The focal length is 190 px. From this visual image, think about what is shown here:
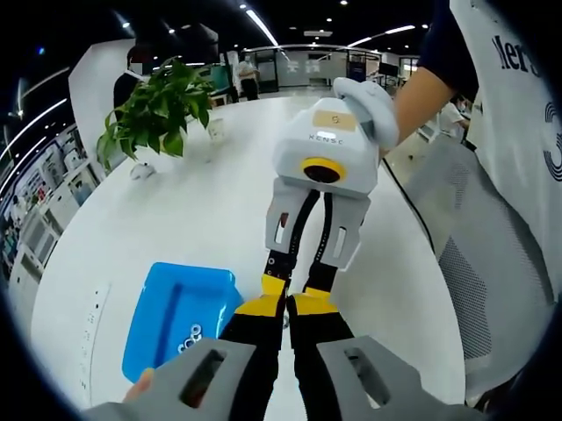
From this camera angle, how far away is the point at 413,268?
0.21m

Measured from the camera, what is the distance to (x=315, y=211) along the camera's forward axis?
1.041 feet

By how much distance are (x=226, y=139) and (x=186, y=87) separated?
29.1 centimetres

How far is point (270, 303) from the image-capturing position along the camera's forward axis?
3.90 inches

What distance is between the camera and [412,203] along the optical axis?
1.008 feet

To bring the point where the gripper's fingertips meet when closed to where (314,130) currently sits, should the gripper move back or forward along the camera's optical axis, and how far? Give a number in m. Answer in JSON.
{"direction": "back", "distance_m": 0.018}

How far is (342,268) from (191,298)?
199 mm

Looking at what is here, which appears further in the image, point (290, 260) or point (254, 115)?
point (254, 115)

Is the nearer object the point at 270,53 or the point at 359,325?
the point at 359,325

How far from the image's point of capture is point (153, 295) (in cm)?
17.3

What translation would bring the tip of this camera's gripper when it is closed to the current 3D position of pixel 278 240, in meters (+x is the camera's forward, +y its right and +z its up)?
(0.043, -0.008, 0.033)

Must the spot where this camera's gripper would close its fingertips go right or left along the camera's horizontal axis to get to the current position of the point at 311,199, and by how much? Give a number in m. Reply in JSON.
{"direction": "right", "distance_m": 0.021}

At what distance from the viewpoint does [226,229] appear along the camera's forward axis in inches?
11.93

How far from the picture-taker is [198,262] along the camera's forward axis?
25.4cm

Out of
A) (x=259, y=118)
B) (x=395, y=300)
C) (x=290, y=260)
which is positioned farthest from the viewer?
(x=259, y=118)

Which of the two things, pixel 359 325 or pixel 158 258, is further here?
pixel 158 258

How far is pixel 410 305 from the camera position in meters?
0.17

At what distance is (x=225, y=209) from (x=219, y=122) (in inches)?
16.17

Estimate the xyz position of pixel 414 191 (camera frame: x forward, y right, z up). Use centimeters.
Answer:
(30.5, 26.3, 3.9)

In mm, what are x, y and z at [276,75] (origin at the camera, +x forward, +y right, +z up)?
(4979, -258, 4522)

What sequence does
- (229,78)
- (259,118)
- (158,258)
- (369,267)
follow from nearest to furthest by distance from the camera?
(369,267), (158,258), (259,118), (229,78)

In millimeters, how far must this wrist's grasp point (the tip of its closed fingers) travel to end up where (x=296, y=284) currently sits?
113

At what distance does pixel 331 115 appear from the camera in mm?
100

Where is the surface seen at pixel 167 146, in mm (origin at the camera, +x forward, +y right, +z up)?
(382, -297, 163)

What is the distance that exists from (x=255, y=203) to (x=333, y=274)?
233 millimetres

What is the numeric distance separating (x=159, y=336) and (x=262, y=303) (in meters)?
0.20

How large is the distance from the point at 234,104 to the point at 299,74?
513.0 centimetres
